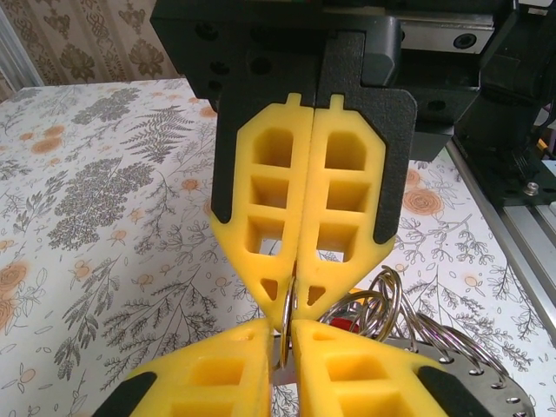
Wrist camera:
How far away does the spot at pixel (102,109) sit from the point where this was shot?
Roughly 54.5 cm
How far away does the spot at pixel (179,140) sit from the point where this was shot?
Roughly 45.7 cm
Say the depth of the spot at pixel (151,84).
Roughly 60.7 cm
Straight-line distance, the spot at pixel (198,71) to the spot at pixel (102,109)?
Roughly 51.9 cm
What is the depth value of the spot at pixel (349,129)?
Roughly 8.8 cm
